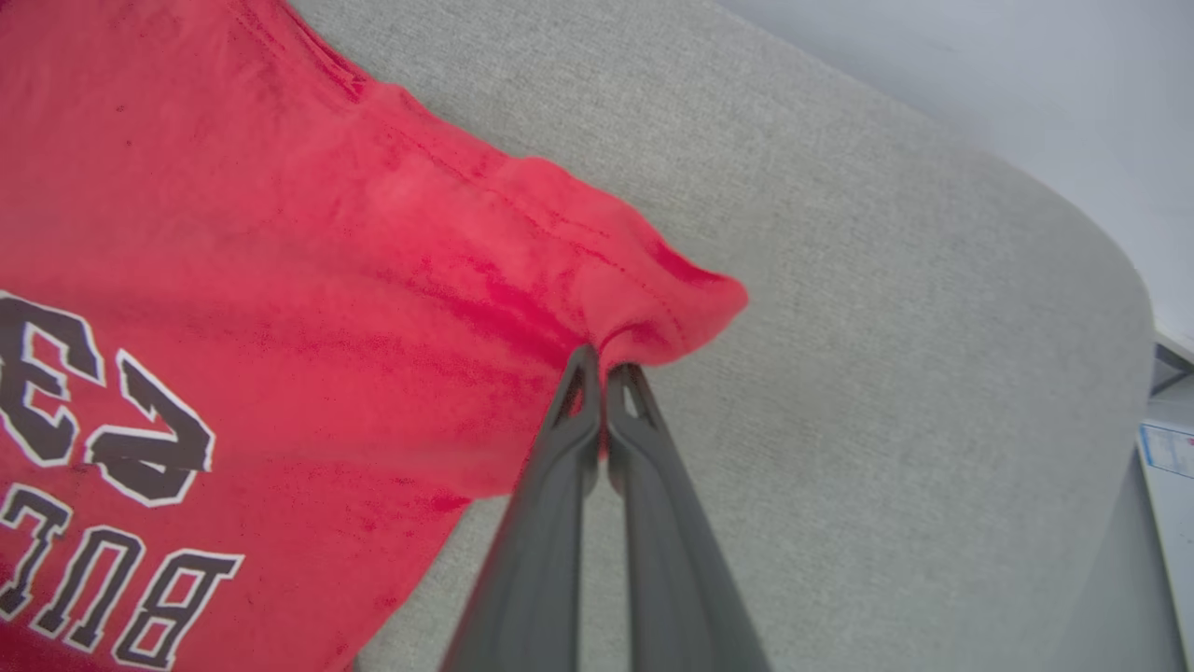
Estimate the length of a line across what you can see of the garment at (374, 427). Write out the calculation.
Real span ≈ 23.8 cm
Opposite edges: (374, 78), (374, 635)
Span in the image = 635 − 78 = 557 px
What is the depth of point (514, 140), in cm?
20.3
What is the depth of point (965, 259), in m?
0.238
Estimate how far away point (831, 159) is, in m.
0.228
